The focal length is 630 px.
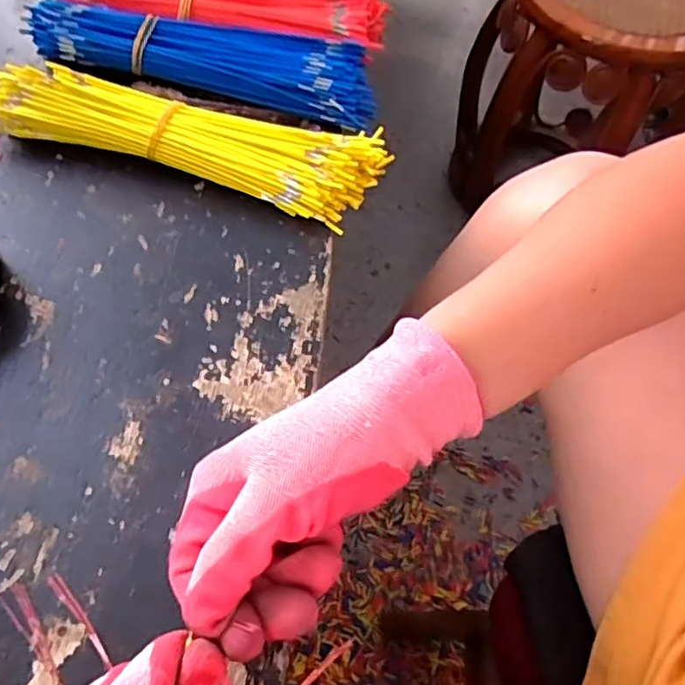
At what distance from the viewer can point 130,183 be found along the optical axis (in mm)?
415

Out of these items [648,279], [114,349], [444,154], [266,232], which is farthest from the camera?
[444,154]

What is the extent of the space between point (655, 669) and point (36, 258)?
0.441 meters

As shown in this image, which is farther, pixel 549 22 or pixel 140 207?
pixel 549 22

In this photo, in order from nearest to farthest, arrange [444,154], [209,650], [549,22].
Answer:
[209,650] → [549,22] → [444,154]

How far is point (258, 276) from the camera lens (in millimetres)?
382

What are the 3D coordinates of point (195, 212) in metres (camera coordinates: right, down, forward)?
(-0.097, -0.084, 0.406)

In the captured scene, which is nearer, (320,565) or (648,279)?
(320,565)

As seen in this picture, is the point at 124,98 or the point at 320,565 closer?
the point at 320,565

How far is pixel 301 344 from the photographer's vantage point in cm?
35.9

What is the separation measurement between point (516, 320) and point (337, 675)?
2.148 ft

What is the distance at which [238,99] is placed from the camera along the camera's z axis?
460mm

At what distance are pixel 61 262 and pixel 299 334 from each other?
153 mm

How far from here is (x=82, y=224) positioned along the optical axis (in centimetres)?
39.3

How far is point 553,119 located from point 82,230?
1213mm

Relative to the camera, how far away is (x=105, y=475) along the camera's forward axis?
0.305m

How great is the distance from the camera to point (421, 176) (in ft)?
4.017

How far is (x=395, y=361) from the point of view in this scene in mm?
250

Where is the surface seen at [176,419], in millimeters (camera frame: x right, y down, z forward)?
(-89, 41, 326)

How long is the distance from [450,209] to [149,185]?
878mm

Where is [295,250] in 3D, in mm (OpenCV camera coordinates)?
(-31, -57, 398)

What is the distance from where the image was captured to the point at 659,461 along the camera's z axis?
40.8 centimetres

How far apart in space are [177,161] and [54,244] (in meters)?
0.096
